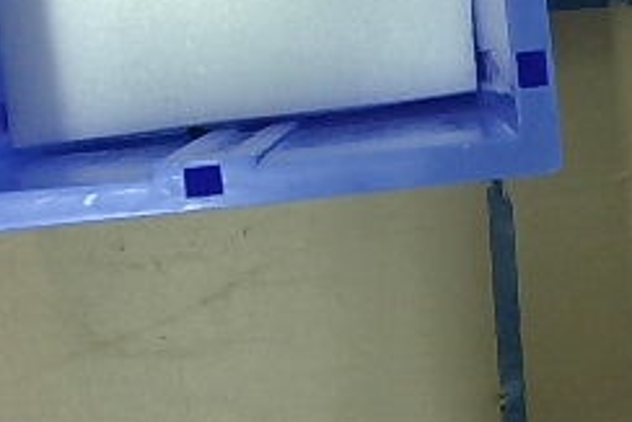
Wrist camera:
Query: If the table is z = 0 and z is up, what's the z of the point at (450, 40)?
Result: 0.034 m
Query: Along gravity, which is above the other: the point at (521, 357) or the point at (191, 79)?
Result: The point at (191, 79)
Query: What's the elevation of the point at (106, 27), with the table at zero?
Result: 0.037 m
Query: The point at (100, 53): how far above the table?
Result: 0.037 m
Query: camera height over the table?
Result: 0.470 m
